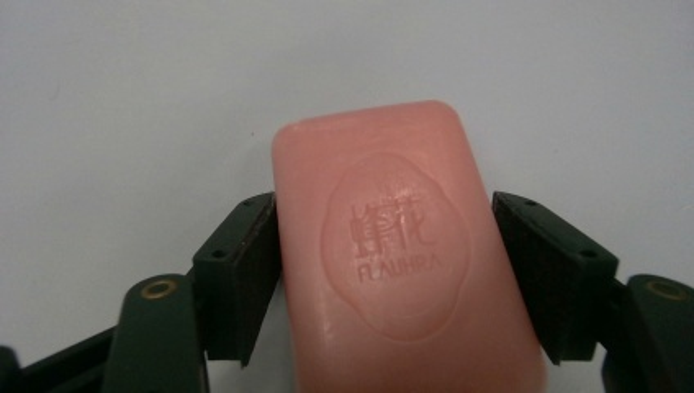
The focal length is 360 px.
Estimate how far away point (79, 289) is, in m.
0.107
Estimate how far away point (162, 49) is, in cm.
14.3
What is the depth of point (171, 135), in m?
0.127
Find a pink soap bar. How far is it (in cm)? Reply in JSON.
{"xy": [411, 323], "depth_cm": 6.6}
